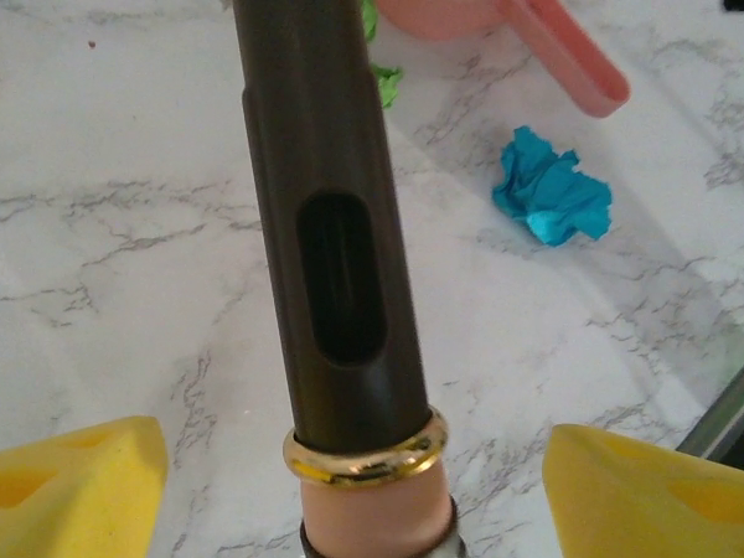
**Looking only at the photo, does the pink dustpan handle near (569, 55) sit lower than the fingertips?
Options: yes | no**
no

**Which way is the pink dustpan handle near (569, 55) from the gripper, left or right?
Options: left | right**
right

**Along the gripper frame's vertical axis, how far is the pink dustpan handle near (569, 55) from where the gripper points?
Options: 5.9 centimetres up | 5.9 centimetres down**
5.9 centimetres up

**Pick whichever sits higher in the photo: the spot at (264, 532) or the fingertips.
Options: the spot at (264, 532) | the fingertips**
the fingertips

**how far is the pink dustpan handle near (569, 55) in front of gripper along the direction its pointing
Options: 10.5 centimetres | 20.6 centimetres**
20.6 centimetres

